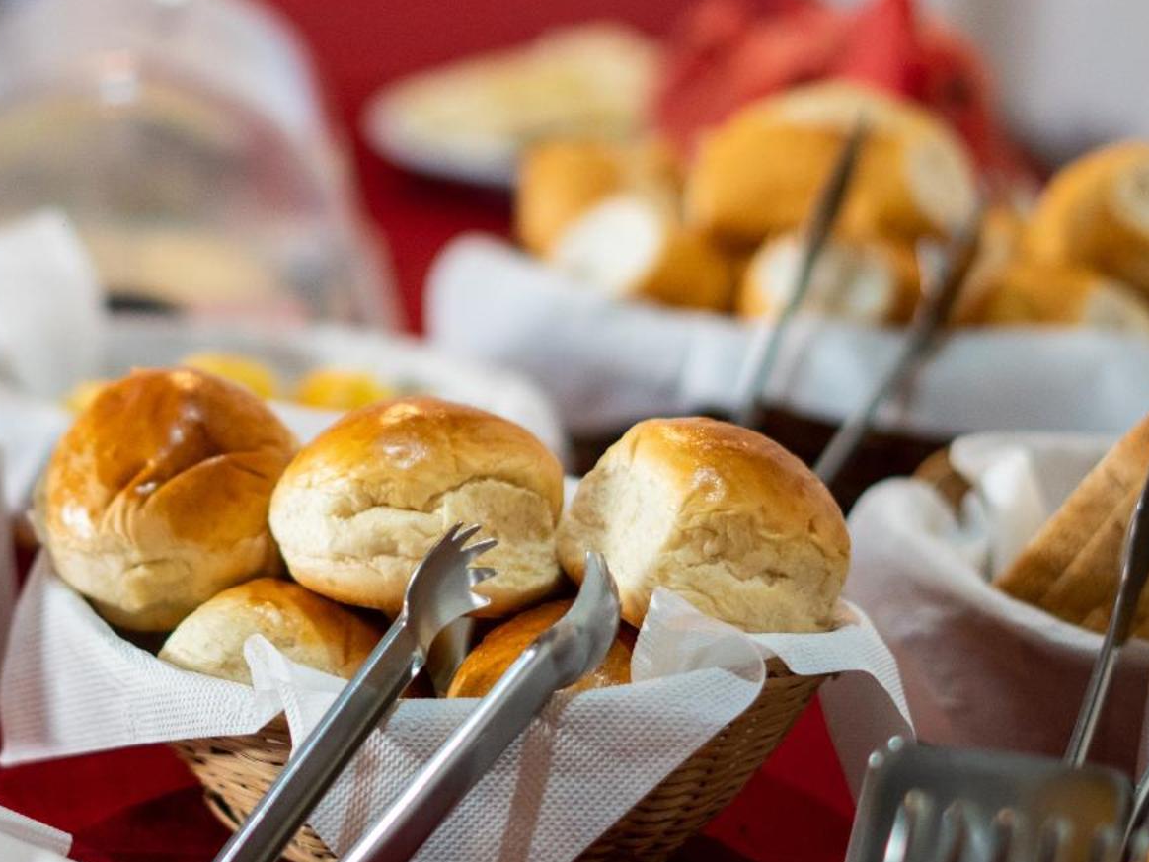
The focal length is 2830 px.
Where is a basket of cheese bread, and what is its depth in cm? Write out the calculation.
Pixel: (338, 560)
Endpoints: (41, 566), (882, 649)
Size in the image = √((882 − 41)² + (649 − 566)²) = 845 px
True size ≈ 25.5 cm
Depth = focal length × true size ÷ size in the image = 2830 × 25.5 ÷ 845 = 85.4 cm
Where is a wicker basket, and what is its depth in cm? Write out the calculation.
Pixel: (606, 854)
Endpoints: (209, 801), (760, 765)
Size in the image = √((760 − 209)² + (801 − 765)²) = 552 px
True size ≈ 16.4 cm
Depth = focal length × true size ÷ size in the image = 2830 × 16.4 ÷ 552 = 84.1 cm
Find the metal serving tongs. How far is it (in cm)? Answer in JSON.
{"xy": [334, 736], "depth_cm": 78.5}
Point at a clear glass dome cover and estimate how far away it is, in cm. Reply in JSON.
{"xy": [152, 151], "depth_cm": 150.7}
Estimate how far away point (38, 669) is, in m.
0.894
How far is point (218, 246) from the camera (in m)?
1.491
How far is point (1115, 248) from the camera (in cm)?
128.9
